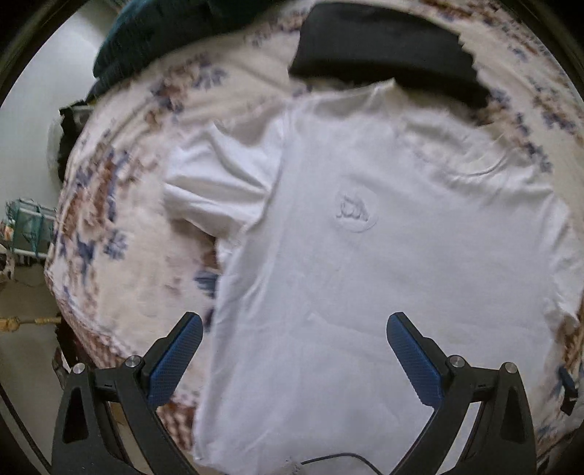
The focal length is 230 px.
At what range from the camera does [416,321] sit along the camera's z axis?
0.18 meters

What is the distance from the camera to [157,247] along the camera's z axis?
0.24 metres

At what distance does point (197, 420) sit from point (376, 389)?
22.7cm

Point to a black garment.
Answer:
(383, 50)

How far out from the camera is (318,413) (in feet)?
0.59

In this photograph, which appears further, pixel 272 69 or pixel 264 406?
pixel 272 69

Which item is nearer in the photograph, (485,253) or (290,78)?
(485,253)

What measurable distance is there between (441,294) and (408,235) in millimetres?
67

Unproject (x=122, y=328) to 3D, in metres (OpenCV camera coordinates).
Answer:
(-0.258, 0.122, 0.242)

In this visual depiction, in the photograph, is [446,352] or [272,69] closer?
[446,352]

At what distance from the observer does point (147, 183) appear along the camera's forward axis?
0.26m

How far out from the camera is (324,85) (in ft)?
0.76

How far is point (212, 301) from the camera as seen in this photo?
0.22 meters

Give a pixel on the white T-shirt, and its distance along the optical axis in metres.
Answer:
[365,255], 0.198 metres

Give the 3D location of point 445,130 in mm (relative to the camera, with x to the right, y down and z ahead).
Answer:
(182, -141, 198)

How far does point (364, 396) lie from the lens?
0.17 m

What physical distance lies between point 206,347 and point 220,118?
11.18 inches

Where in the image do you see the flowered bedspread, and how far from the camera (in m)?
[120,227], 0.265 m

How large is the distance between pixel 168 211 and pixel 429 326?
1.021 feet

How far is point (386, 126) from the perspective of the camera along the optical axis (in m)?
0.21
